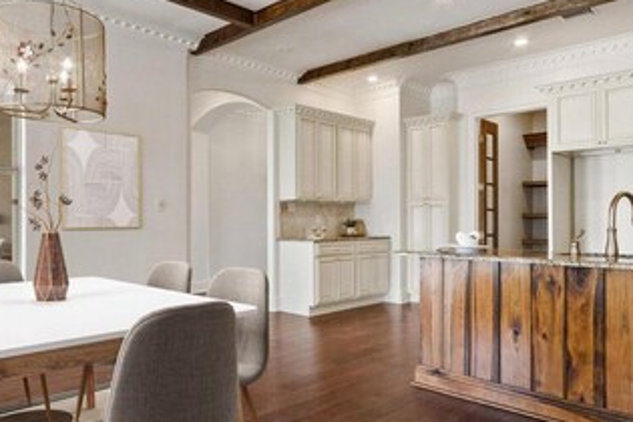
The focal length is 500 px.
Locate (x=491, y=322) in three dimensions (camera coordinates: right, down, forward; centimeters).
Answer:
(110, 72, 321)

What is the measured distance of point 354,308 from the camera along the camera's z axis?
21.6 ft

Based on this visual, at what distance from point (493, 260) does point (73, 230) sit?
3.52 metres

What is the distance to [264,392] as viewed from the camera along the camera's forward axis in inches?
131

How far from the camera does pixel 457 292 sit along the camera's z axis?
134 inches

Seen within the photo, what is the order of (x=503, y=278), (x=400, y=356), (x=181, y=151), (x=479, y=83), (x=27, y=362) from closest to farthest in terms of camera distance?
(x=27, y=362), (x=503, y=278), (x=400, y=356), (x=181, y=151), (x=479, y=83)

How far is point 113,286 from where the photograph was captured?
2.75 meters

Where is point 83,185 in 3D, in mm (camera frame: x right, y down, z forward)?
(-2152, -221, 4454)

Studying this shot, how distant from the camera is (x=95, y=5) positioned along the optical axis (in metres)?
4.43

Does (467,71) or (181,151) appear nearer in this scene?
(181,151)

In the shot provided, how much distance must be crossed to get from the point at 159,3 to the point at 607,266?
406cm

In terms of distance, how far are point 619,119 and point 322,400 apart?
13.2 ft

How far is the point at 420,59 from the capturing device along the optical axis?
20.2 ft

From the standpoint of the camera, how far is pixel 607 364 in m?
2.77

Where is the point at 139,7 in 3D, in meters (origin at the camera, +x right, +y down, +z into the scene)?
(-1.64, -1.86, 4.53)

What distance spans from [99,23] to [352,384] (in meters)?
2.78

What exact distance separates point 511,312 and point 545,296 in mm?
233

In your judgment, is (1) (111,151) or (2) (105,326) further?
(1) (111,151)

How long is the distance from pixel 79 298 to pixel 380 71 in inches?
208

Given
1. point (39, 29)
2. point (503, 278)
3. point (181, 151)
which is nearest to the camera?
point (39, 29)

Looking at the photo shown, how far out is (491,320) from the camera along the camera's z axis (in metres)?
3.22

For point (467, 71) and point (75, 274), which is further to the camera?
point (467, 71)

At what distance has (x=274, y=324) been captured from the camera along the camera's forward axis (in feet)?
18.4
